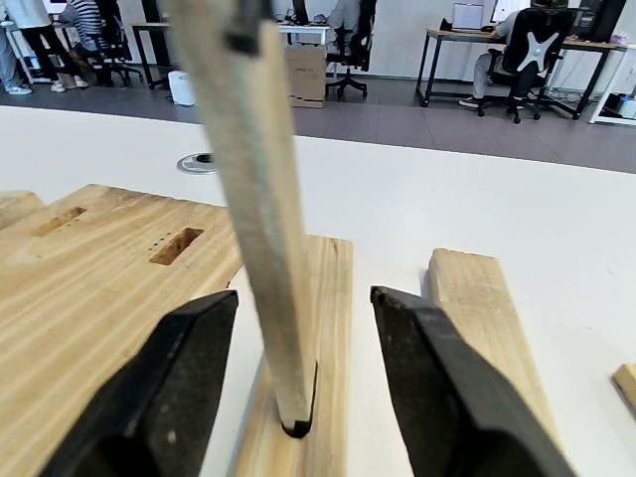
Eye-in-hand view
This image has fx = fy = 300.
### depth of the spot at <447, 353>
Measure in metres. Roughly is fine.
about 0.06 metres

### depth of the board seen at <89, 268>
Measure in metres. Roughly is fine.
about 0.16 metres

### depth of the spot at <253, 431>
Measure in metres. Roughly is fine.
about 0.11 metres

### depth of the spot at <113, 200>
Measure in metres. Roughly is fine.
about 0.21 metres

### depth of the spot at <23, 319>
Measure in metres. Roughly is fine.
about 0.13 metres

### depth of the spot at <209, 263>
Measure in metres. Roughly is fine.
about 0.17 metres

